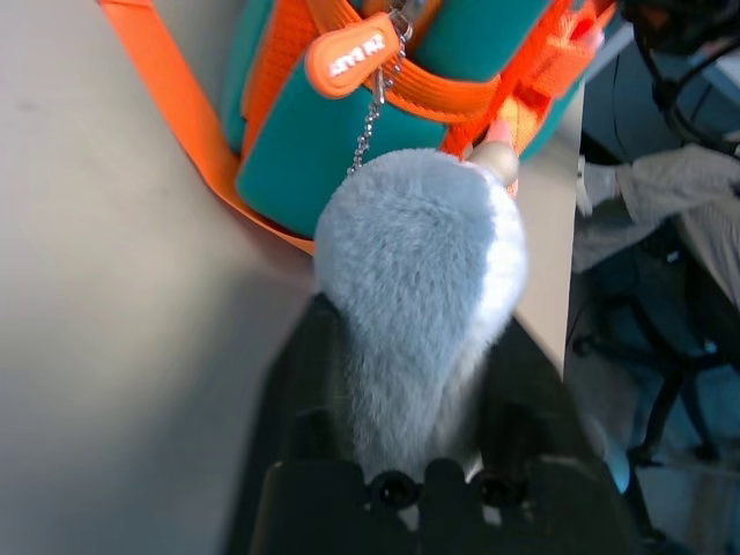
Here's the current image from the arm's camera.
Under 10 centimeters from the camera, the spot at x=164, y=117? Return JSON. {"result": false}
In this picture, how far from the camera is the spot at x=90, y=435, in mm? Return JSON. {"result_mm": 143}
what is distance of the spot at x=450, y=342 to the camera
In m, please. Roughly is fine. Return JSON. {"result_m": 0.09}
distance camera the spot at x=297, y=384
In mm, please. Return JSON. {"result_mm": 83}
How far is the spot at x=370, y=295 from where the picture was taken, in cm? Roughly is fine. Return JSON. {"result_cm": 10}
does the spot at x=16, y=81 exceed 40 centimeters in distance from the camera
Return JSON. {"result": false}
